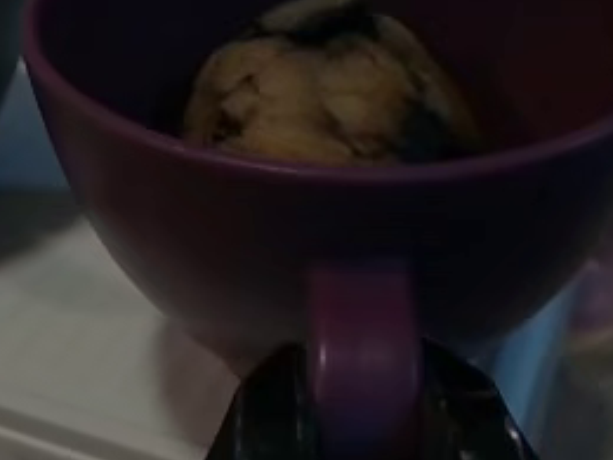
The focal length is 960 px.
Q1. Give the depth of the purple cup located at (357, 246) relative to the camera.
A1. The camera is 10.4cm from the purple cup located at (357, 246).

Q2. Give me the range from the camera to the surface at (262, 173).
A2. Estimated at 10.0cm.

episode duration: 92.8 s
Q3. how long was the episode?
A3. 92.8 s

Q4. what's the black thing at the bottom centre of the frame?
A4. It looks like the gripper's fingers, holding the handle.

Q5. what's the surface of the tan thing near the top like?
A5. It's lumpy and uneven, with dark patches.

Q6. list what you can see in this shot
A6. cup, lumpy tan item, gripper, pale surface

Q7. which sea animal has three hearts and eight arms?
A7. An octopus has three hearts and eight arms.

Q8. I need to know: is the surface at (135, 397) over 7cm from the camera? Yes or no?
A8. yes

Q9. What's the distance from my viewpoint to the surface at (225, 168)?
A9. Roughly 10.2cm.

